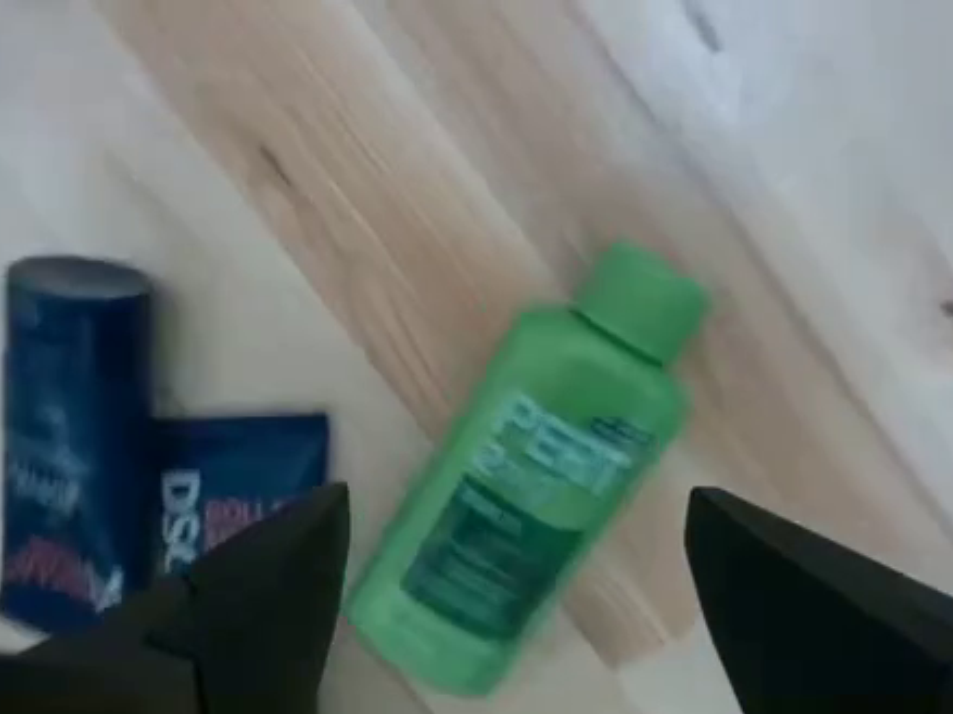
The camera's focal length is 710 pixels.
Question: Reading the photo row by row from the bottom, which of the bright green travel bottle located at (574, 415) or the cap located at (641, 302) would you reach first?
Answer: The bright green travel bottle

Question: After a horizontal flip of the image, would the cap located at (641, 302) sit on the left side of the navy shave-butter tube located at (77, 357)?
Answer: Yes

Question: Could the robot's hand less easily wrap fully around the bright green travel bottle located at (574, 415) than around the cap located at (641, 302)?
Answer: Yes

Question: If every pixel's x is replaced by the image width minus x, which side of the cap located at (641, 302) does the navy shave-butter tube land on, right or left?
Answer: Right

